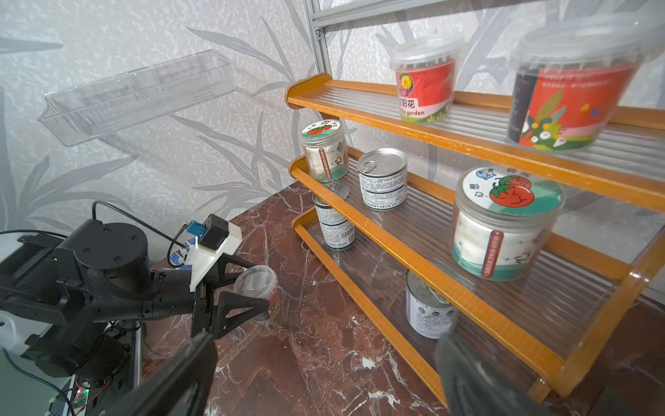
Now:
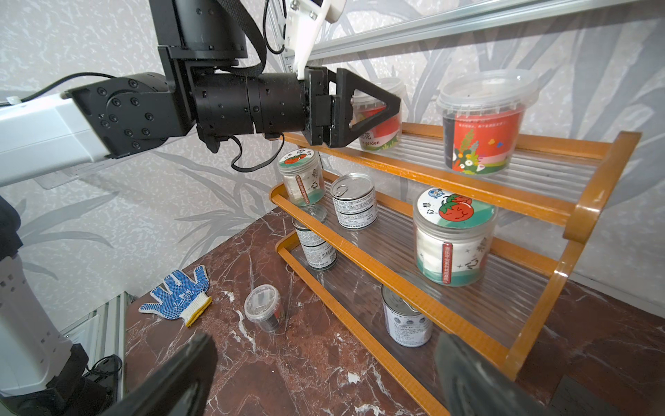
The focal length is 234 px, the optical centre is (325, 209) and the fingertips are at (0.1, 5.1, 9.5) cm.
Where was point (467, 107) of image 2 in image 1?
[562, 58]
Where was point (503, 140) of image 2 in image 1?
[601, 106]
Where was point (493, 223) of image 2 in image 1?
[557, 213]
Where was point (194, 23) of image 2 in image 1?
out of view
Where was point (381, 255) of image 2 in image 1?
[409, 239]
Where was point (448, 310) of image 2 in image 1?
[487, 306]
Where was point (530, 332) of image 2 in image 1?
[593, 342]
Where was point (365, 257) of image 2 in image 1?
[391, 240]
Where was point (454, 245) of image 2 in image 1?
[505, 235]
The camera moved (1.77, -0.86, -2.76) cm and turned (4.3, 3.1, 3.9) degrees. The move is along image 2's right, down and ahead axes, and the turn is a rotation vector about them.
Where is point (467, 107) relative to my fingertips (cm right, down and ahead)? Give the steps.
In image 1: (562, 58)
Lens distortion: small
With the camera's turn undone = (562, 58) rotated by (-4.3, -3.1, -3.9) degrees = (519, 75)
Disparity in x = 519 - 467 = 52 px
Pixels from centre = 519 - 325 = 194 px
Depth = (focal length * move right - pixels from centre * move ahead) / disparity = (234 * 1.77 - 194 * (-2.76)) / 52 = (414.18 - (-535.44)) / 52 = 949.62 / 52 = 18.3 cm
Right of the camera ~ 11.2 cm
Down from the camera ~ -7.4 cm
From the fingertips = (right, down, depth) - fingertips = (11.2, -7.4, 18.3) - (0.1, 5.1, 9.5) = (11.1, -12.5, 8.8) cm
Between the fingers? no
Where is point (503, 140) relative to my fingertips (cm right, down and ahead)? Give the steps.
In image 1: (601, 106)
Lens distortion: small
With the camera's turn undone = (601, 106) rotated by (-4.3, -3.1, -3.9) degrees = (559, 115)
Disparity in x = 559 - 503 = 56 px
Pixels from centre = 559 - 325 = 234 px
Depth = (focal length * move right - pixels from centre * move ahead) / disparity = (234 * 1.77 - 234 * (-2.76)) / 56 = (414.18 - (-645.84)) / 56 = 1060.02 / 56 = 18.9 cm
Right of the camera ~ 14.5 cm
Down from the camera ~ -5.2 cm
From the fingertips = (right, down, depth) - fingertips = (14.5, -5.2, 18.9) - (0.1, 5.1, 9.5) = (14.4, -10.3, 9.4) cm
Between the fingers? no
